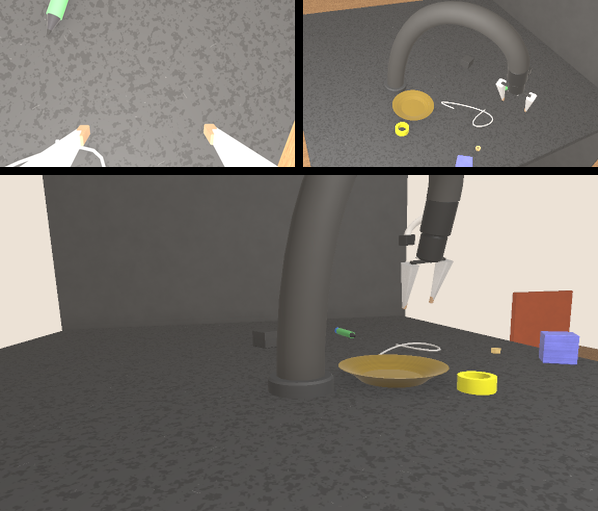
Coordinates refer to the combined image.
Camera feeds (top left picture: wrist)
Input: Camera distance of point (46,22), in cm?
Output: Roughly 20.8 centimetres
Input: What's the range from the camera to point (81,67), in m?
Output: Roughly 0.208 metres
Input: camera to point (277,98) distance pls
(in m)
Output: Roughly 0.227 metres
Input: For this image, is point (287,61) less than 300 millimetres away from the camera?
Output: Yes
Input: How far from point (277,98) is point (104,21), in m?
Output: Roughly 0.239 metres
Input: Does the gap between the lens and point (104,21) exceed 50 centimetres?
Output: No
